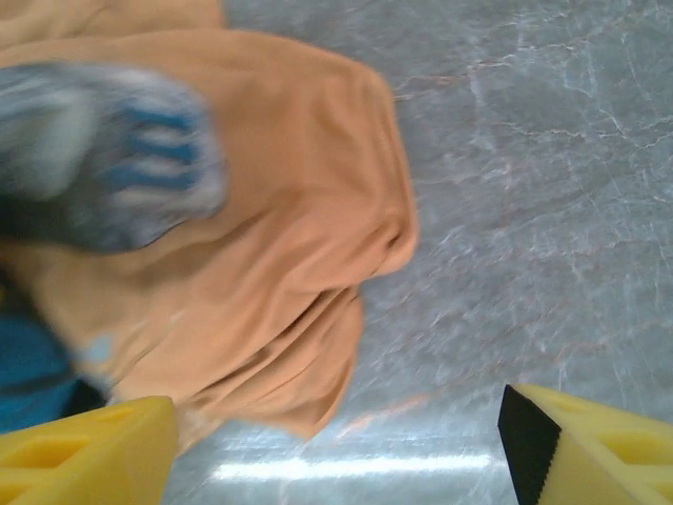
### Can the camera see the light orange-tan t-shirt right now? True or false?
True

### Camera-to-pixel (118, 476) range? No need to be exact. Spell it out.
Seven centimetres

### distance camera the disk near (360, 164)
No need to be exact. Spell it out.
Not in view

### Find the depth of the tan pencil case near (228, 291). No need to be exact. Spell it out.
Not visible

